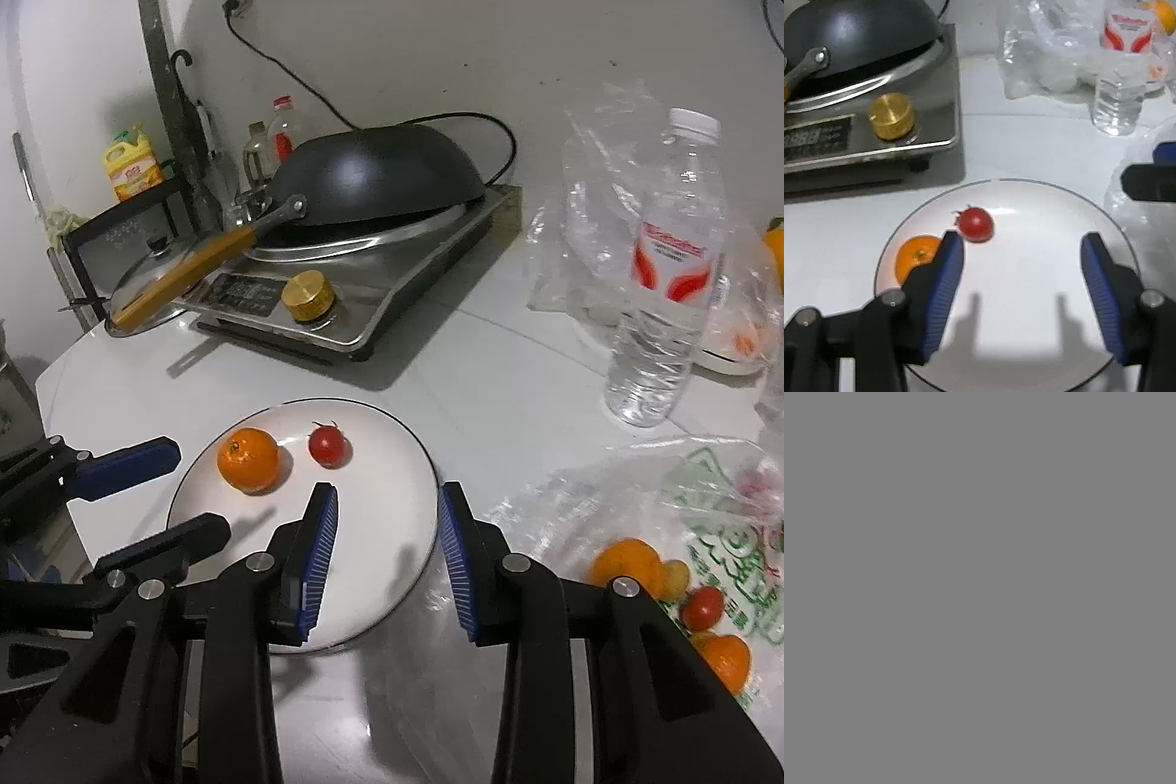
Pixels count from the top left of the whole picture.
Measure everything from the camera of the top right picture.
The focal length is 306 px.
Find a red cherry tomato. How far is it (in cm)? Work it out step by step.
Position in the image: (976, 223)
Endpoints: (954, 224), (994, 224)
Size in the image = 994 − 954 = 40 px
Physical size ≈ 3.0 cm
Distance = focal length × physical size / size in the image = 306 × 3.0 / 40 = 22.9 cm
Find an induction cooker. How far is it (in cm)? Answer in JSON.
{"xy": [863, 136], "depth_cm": 24.8}
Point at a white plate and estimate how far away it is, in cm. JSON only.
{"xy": [1047, 221], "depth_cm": 24.4}
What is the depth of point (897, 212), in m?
0.268
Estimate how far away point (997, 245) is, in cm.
23.1
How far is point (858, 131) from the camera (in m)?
0.252
